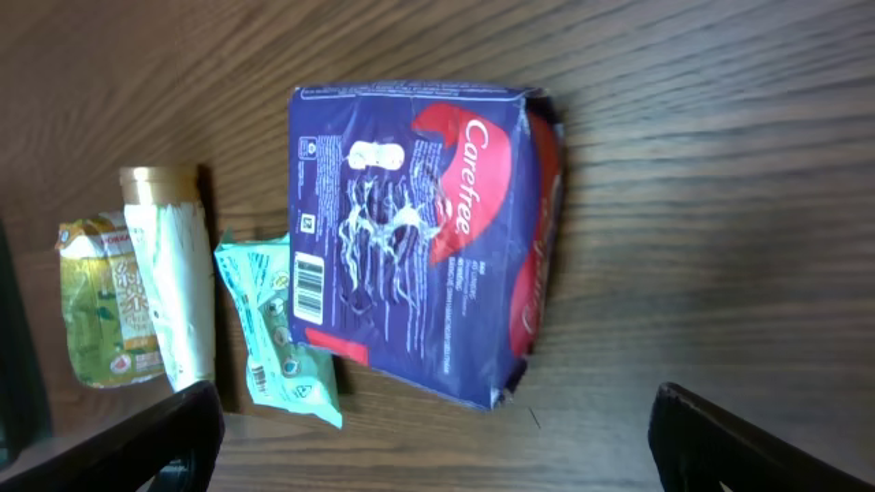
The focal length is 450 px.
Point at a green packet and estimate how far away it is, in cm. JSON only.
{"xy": [103, 301], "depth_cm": 34.2}
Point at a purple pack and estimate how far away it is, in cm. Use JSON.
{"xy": [412, 233], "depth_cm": 17.6}
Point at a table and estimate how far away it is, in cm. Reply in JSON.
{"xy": [711, 164], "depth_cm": 17.4}
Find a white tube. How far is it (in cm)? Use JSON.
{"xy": [171, 275], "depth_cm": 30.1}
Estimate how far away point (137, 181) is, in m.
0.290
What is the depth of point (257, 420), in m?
0.339
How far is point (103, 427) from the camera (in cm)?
47.2
